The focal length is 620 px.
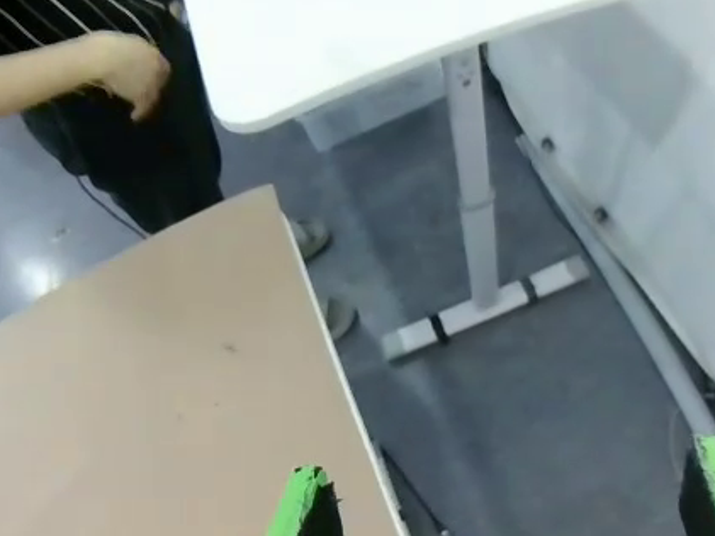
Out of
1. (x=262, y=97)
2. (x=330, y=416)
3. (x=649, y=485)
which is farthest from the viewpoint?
(x=649, y=485)

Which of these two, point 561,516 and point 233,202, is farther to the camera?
point 561,516

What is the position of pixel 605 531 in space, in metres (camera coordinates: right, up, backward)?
(0.466, -0.493, -1.028)

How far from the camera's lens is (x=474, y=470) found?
1.15 meters

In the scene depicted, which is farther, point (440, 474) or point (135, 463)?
point (440, 474)

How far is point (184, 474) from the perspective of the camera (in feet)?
1.37

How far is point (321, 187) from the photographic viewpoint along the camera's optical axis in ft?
5.40

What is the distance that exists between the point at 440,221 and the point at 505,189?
0.18 metres

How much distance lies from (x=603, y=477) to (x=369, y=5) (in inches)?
37.20

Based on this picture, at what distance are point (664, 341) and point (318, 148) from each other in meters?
1.06

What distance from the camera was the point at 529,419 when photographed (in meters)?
1.18

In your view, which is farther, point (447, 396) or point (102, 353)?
point (447, 396)

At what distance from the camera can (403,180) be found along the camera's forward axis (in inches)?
62.51

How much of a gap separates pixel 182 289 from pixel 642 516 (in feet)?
3.21

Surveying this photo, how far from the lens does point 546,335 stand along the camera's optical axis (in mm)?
1267

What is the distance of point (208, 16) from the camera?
69.1 cm

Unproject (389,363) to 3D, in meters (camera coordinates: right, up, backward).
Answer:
(0.068, -0.205, -1.313)

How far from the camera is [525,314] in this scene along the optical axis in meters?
1.30

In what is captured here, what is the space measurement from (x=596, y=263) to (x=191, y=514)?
112.5cm

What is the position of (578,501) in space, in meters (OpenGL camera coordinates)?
(0.421, -0.442, -1.071)

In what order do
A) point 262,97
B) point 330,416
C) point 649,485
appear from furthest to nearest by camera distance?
point 649,485, point 262,97, point 330,416

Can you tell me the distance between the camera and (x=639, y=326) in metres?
1.18

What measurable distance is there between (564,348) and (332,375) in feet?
3.06
